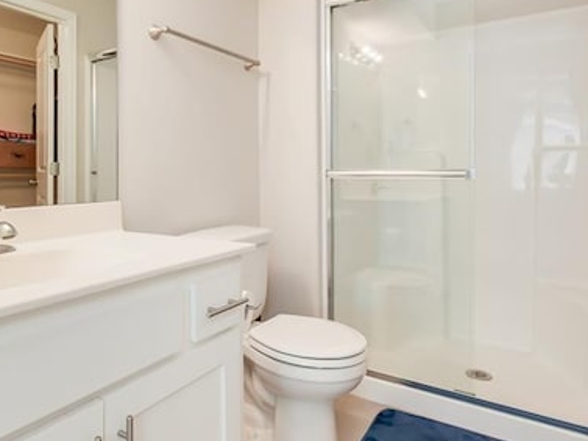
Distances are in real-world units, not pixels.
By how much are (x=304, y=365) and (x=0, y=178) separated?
3.60 ft

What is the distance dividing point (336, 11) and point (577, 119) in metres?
1.35

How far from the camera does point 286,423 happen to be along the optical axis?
165 cm

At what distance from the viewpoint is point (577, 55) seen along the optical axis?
7.84 ft

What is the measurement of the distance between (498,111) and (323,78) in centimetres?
106

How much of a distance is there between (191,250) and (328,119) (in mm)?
1298

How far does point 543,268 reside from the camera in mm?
2523

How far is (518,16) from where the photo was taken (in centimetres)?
246

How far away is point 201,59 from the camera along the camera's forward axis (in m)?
1.83

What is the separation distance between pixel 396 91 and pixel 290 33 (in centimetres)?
64

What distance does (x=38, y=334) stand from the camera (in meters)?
0.67

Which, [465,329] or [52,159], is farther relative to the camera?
[465,329]

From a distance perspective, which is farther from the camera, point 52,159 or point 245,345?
point 245,345

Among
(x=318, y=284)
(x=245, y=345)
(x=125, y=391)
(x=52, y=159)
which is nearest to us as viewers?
(x=125, y=391)

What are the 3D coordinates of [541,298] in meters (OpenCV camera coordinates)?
(1.26, 0.39, 2.52)

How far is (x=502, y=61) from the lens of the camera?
8.30ft

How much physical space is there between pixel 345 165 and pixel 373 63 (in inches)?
23.1

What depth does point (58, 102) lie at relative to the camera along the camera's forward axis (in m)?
1.30

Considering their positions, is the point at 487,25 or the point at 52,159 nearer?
the point at 52,159

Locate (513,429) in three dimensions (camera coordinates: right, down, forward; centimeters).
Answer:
(82, 78, 189)

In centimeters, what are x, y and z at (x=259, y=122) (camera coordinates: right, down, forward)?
(-18, -51, 223)

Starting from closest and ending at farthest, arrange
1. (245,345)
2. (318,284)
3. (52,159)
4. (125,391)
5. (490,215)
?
1. (125,391)
2. (52,159)
3. (245,345)
4. (318,284)
5. (490,215)

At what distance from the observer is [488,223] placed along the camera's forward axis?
8.61 ft
